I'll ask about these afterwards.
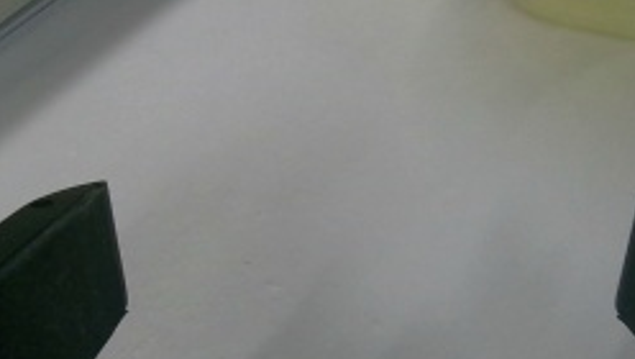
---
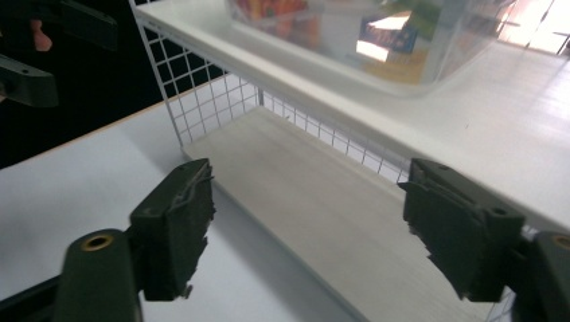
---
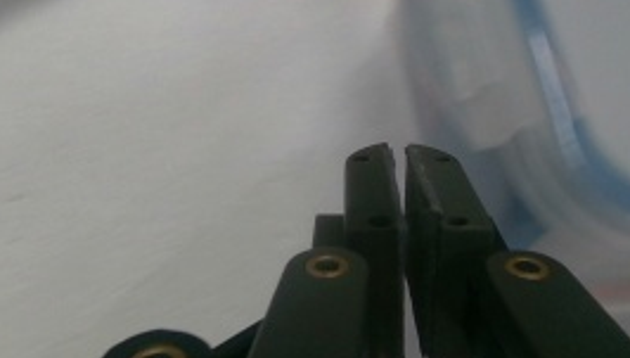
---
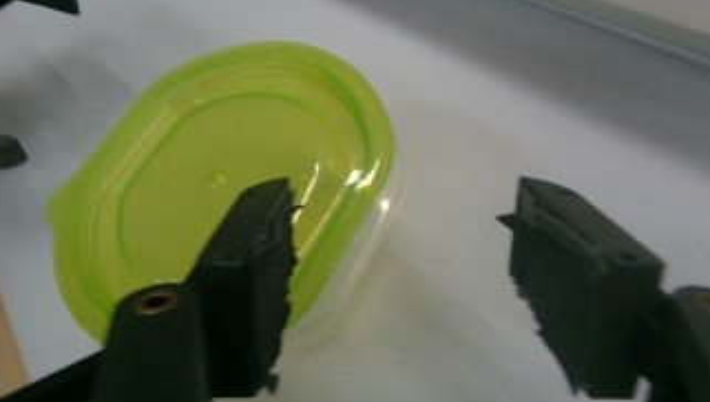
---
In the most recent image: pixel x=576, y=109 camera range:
185 mm
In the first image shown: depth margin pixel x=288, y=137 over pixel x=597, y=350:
46 mm
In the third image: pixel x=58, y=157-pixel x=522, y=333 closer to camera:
Pixel x=522, y=333
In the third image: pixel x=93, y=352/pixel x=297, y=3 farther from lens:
Pixel x=297, y=3
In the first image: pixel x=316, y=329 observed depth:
133 mm
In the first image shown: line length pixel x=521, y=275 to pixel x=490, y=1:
99 mm
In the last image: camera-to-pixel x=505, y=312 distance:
158 mm
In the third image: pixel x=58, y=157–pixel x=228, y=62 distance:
53 mm
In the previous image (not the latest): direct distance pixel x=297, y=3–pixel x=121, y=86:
62 mm
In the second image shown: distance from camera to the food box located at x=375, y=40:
155 mm
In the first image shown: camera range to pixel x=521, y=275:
134 mm
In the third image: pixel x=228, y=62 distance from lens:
157 mm
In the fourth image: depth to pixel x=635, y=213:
159 mm
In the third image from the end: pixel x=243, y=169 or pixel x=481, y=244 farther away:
Pixel x=243, y=169
